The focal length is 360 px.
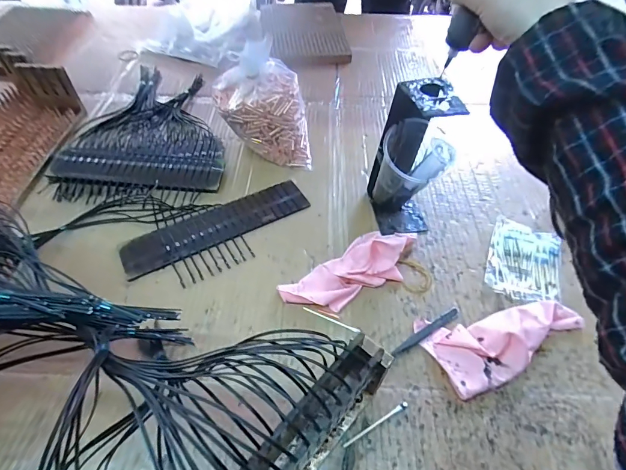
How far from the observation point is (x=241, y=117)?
534mm

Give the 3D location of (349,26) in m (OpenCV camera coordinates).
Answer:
(0.096, -0.544, 0.941)

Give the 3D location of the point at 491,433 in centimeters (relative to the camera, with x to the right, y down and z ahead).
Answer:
(17.8, 19.8, 36.1)

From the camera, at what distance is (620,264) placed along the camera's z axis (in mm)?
199

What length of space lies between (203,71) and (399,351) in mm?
706

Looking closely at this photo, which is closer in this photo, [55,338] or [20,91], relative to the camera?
[55,338]

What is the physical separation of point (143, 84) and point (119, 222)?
14.85 inches

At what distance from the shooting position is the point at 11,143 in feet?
2.025

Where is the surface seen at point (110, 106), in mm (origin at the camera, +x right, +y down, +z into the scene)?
(-399, -253, 712)

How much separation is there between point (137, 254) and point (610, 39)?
0.516 m

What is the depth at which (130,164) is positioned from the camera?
23.02 inches

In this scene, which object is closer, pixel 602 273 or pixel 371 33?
pixel 602 273

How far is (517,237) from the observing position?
49.8cm

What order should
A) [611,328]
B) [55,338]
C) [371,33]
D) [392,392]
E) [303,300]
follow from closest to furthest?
1. [611,328]
2. [55,338]
3. [392,392]
4. [303,300]
5. [371,33]

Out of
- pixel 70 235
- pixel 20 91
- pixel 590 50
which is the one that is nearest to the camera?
pixel 590 50

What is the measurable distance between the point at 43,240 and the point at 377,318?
0.458 meters

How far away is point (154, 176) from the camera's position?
571mm

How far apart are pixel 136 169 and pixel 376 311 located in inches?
17.11

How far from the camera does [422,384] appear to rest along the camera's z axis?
1.289ft

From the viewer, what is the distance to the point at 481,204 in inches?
22.08

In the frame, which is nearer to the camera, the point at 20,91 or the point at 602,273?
the point at 602,273

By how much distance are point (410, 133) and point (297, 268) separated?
231 mm

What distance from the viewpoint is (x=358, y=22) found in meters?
0.952
